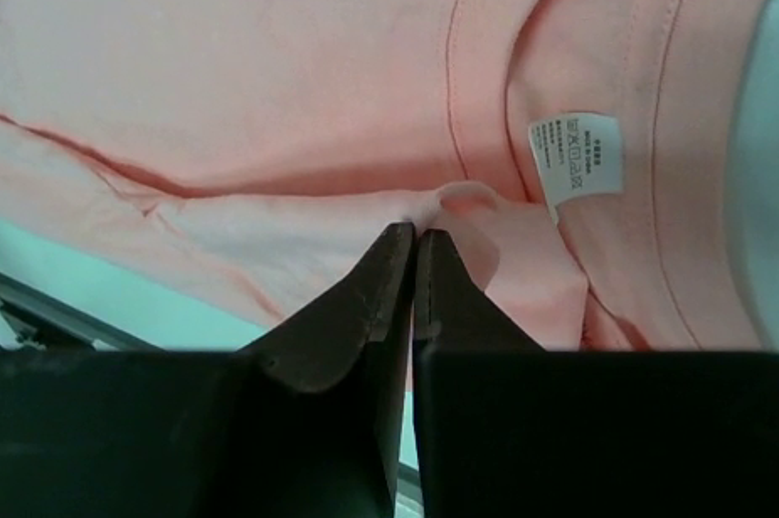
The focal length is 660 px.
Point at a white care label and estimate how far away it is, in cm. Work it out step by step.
Position in the image: (576, 147)
Endpoints: (538, 174), (624, 150)
Span in the image = sqrt((624 - 538)**2 + (174 - 150)**2) = 89 px
Physical span ~ 2.4 cm
Distance from the camera = focal length * physical span / span in the image = 660 * 2.4 / 89 = 17.8 cm
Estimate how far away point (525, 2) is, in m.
0.165
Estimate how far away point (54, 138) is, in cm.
38.0
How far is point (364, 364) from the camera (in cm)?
7.4
